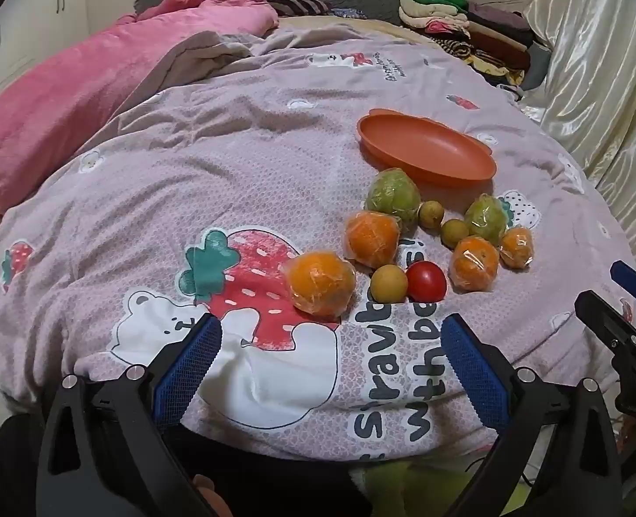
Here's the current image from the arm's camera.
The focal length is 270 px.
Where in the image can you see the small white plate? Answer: I can't see the small white plate here.
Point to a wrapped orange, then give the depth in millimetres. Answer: (321, 282), 149 mm
